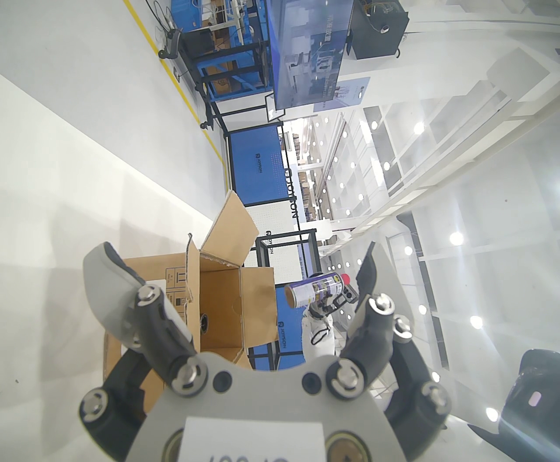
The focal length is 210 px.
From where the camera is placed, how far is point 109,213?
1.203ft

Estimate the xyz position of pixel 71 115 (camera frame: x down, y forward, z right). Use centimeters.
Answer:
(-56.8, 92.6, -93.9)

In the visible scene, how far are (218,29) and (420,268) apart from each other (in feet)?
19.511

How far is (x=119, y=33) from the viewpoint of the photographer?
1.294m

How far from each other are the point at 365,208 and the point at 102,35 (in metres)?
6.113

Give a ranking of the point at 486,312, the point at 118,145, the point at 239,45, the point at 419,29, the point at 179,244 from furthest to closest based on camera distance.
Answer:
the point at 486,312 → the point at 419,29 → the point at 239,45 → the point at 118,145 → the point at 179,244

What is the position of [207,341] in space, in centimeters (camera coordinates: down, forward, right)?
(30.4, 59.2, -17.2)

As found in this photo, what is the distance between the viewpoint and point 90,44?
1047mm

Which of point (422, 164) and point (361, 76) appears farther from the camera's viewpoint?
point (422, 164)

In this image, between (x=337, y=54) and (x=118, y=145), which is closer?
(x=118, y=145)

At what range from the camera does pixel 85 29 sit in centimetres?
101.3

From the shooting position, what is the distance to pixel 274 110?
10.358ft

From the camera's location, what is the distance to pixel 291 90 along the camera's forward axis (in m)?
2.689

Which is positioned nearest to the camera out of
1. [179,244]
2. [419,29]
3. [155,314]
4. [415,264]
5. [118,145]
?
[155,314]

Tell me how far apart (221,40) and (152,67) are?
108.9 centimetres

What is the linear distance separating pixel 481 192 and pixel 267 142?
4267 mm

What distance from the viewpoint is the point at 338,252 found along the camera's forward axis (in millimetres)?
6745

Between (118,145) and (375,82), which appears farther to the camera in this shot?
(375,82)

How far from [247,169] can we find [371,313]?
12.459ft

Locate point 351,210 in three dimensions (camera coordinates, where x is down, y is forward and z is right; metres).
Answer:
(-0.721, 6.158, 2.487)

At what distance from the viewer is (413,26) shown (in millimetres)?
2893

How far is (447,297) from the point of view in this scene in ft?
14.429

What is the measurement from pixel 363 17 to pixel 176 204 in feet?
11.690
